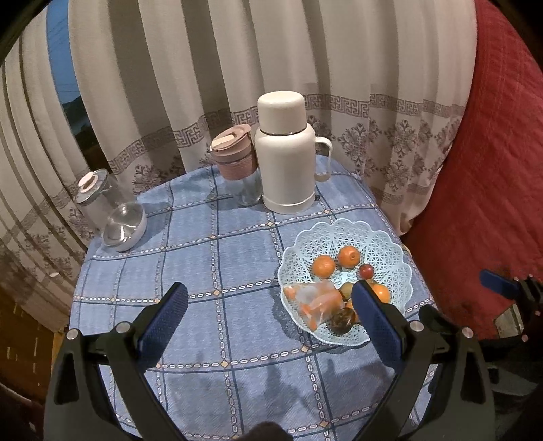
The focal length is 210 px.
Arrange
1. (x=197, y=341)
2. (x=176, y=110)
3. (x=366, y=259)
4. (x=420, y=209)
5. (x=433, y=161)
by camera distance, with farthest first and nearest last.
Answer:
(x=420, y=209) > (x=433, y=161) > (x=176, y=110) > (x=366, y=259) > (x=197, y=341)

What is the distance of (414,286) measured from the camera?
1.004ft

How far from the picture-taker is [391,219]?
2.931 ft

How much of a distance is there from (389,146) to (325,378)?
2.438 feet

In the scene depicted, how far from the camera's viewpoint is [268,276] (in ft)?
1.191

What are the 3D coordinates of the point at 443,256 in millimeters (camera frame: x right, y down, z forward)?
(903, 173, 797)

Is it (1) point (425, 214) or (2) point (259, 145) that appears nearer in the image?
(2) point (259, 145)

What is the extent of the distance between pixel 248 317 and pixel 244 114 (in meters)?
0.452

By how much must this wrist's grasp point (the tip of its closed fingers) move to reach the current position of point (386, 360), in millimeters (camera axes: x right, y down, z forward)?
(51, 25, -64)

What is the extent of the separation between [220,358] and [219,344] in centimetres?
2.4

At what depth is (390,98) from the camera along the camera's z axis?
20.17 inches

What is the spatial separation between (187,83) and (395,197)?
85.1cm

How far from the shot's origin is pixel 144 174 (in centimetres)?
55.3

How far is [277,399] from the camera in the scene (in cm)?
22.2

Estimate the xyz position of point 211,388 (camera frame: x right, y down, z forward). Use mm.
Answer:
(-89, 255, 238)

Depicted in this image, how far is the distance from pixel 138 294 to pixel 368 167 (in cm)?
85.9

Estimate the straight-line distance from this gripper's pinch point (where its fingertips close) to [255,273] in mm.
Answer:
247

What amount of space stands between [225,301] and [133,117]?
21.25 inches

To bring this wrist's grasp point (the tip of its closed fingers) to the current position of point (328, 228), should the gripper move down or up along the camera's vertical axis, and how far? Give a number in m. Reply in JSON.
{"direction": "up", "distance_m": 0.026}

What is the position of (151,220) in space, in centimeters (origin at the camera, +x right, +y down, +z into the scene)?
(-31.8, -0.8, 50.0)

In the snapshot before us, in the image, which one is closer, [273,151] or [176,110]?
[273,151]

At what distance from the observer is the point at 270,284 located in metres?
0.354

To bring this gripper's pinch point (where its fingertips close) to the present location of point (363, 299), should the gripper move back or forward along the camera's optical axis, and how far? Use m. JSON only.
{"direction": "back", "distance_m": 0.032}

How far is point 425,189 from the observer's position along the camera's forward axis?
782 mm

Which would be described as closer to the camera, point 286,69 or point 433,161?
point 286,69

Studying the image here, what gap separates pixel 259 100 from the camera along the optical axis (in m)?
0.318

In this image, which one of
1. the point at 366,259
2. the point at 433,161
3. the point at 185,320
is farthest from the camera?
the point at 433,161
